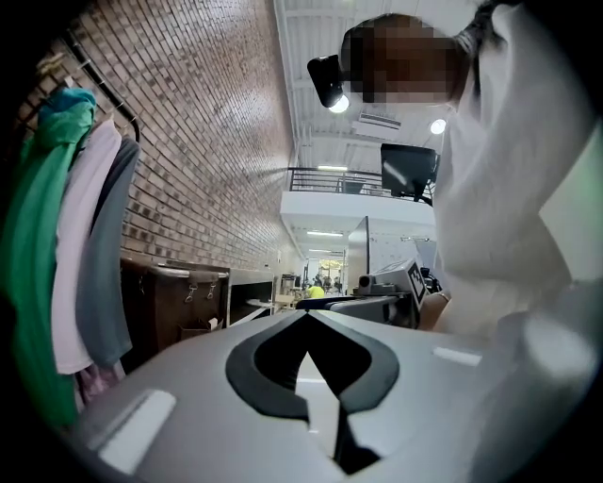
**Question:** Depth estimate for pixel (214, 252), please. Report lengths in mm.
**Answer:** 1165 millimeters

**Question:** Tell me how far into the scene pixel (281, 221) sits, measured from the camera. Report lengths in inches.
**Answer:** 138.9 inches

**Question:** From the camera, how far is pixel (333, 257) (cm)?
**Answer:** 496.9 centimeters

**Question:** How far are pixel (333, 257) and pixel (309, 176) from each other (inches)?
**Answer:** 110.1 inches

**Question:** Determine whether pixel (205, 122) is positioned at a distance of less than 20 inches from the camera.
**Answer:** no

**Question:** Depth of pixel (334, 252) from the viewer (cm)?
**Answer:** 505.2 centimeters

